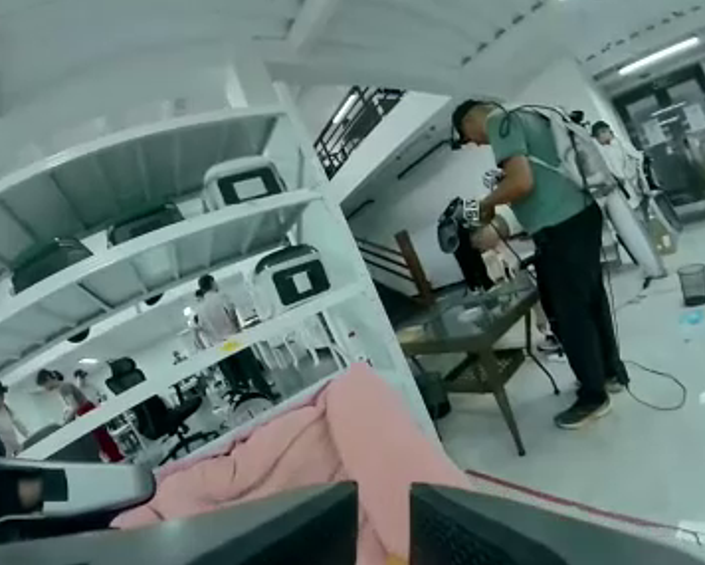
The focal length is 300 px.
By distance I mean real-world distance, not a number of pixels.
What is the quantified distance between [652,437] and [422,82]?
10.763 ft

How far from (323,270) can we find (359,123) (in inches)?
172.71

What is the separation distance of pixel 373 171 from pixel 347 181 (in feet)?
2.01

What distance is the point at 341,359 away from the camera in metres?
1.68

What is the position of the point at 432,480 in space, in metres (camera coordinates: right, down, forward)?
(0.110, 0.277, 0.351)

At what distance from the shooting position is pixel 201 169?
1.39m

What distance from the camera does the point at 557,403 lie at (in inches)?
50.75

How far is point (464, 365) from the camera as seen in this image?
5.310 feet

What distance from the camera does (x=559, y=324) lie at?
1106mm

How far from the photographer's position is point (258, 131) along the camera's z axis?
1320 millimetres

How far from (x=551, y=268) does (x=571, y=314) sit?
0.690ft

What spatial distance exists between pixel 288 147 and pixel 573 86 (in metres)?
3.85

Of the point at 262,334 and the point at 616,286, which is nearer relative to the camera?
the point at 262,334

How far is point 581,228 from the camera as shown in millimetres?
996

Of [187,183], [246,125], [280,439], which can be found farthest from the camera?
[187,183]

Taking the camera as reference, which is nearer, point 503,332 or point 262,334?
point 262,334

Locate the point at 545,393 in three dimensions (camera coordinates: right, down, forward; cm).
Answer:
(111.9, 61.3, 143.3)

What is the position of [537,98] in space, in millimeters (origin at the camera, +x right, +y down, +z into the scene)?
(2325, -2537, 3312)

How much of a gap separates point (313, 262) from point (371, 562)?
1094mm

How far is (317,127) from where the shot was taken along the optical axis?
5.54 meters

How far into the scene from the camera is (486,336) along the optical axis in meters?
1.09

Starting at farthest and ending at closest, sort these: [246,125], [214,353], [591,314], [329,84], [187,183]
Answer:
[329,84], [187,183], [246,125], [591,314], [214,353]

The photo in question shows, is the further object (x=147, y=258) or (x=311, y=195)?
(x=311, y=195)
